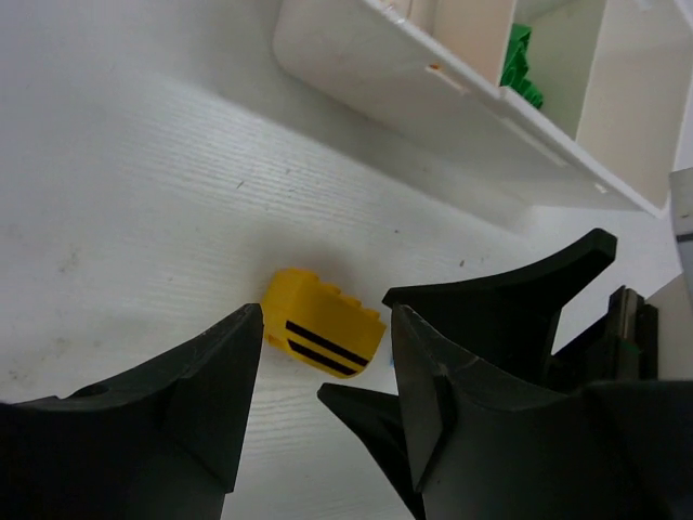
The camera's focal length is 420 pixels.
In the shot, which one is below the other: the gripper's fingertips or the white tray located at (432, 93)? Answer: the gripper's fingertips
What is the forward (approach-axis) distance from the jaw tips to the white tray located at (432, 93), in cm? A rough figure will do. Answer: about 11 cm
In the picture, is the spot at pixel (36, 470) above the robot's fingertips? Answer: no
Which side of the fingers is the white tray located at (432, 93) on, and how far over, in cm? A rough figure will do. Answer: right 5 cm
